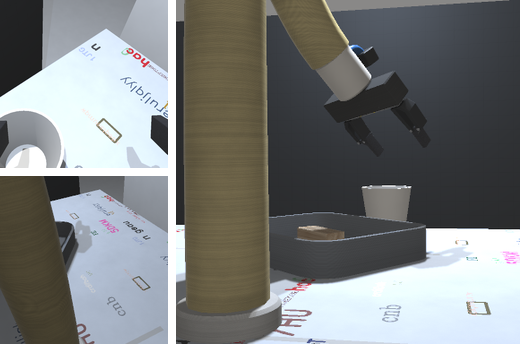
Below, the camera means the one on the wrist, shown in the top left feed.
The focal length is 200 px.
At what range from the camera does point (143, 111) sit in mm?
343

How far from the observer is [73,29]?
1.413 meters

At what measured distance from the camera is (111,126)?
0.317 meters

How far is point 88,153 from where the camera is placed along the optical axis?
0.286 m

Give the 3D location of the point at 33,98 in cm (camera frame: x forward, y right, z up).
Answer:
(31.6, -8.4, -2.5)

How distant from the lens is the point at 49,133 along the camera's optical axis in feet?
0.737

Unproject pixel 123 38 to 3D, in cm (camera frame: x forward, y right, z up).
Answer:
(59.5, 11.6, 13.6)

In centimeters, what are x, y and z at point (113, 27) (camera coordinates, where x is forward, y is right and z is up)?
(150.7, 22.3, 43.0)

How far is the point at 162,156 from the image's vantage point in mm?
306

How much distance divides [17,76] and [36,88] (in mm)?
438

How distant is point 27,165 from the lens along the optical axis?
25.6 cm

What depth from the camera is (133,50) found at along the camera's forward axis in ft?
1.386

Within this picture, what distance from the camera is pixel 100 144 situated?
0.974 feet

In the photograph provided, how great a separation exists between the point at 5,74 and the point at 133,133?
509 mm

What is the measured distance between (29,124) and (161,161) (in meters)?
0.203
